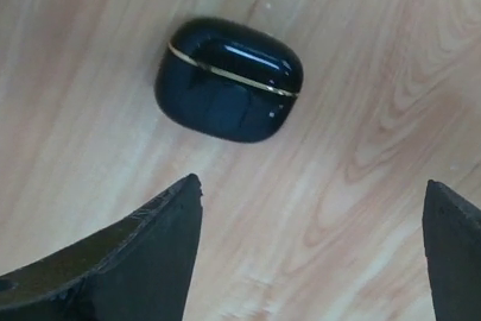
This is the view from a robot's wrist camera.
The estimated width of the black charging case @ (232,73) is 0.05m.
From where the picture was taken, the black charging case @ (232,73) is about 0.19m away.
